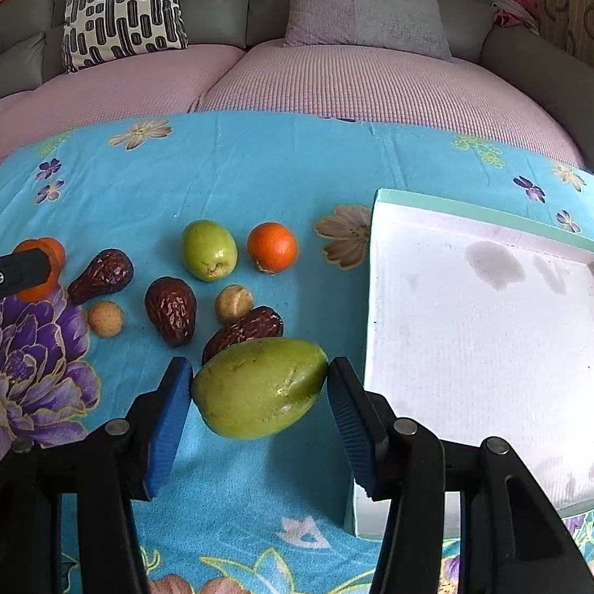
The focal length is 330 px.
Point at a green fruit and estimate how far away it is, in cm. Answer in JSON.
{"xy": [253, 389], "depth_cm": 10.9}
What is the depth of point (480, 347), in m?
0.18
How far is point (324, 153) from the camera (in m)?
0.33
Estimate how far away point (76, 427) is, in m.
0.17
